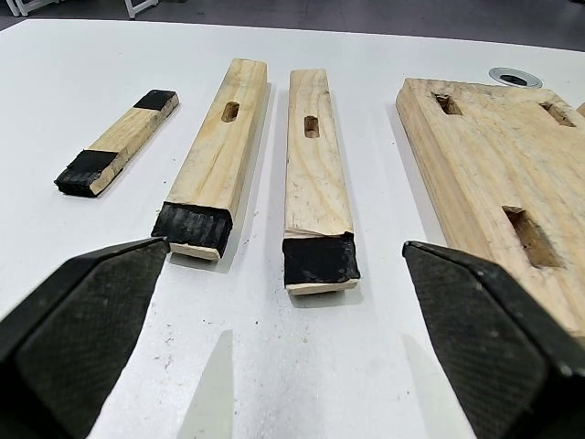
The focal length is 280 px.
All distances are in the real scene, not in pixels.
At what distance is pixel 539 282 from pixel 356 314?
79 mm

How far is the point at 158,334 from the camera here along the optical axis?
125 millimetres

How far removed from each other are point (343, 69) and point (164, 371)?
0.343m

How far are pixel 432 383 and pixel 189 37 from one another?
46.4 cm

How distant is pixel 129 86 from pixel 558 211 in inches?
14.27

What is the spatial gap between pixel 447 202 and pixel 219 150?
145mm

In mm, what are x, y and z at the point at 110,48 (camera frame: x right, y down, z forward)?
(-227, -230, 341)

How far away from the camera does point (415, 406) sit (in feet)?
0.367

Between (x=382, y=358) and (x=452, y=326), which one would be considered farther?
(x=382, y=358)

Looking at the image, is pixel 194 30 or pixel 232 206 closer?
pixel 232 206

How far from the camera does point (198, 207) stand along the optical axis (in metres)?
0.147

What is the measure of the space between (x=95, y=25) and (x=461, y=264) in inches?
22.01

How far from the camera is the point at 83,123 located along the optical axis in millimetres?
235

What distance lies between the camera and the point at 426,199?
0.188 m

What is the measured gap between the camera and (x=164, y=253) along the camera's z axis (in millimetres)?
94

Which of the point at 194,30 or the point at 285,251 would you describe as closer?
the point at 285,251

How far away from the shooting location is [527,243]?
141mm

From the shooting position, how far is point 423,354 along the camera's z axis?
0.124 metres

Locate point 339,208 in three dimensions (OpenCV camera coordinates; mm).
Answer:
(25, -14, 149)

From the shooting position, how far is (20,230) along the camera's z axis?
6.32 inches

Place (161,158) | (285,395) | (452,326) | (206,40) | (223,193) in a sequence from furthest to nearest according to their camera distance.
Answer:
(206,40), (161,158), (223,193), (285,395), (452,326)

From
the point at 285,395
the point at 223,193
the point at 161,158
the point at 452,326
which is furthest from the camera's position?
the point at 161,158

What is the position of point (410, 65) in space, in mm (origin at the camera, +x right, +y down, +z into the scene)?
(143, -208, 340)
